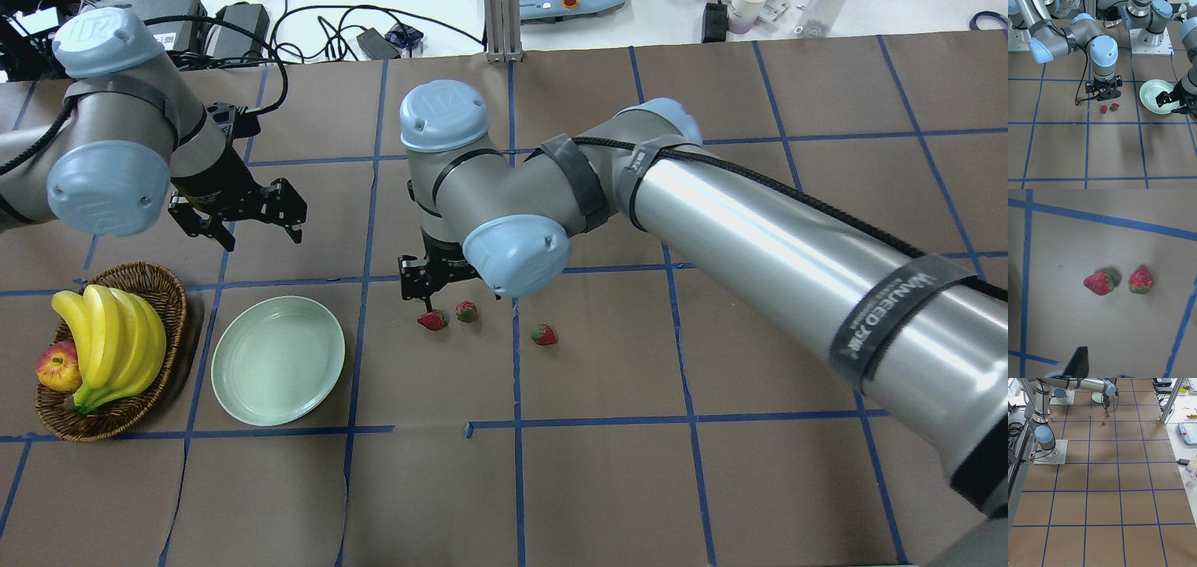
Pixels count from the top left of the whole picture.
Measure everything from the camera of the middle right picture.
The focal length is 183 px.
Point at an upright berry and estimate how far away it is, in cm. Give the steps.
Pixel: (1140, 280)
Opposite edges: (1132, 292), (1149, 273)
Size in pixels = √((1149 - 1132)² + (292 - 273)²) = 25 px
Actual size ≈ 3.3 cm
Depth = focal length × actual size / size in pixels = 183 × 3.3 / 25 = 24.2 cm
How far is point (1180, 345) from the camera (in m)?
0.272
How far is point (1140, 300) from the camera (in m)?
0.258
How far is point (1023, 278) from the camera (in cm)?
26.2
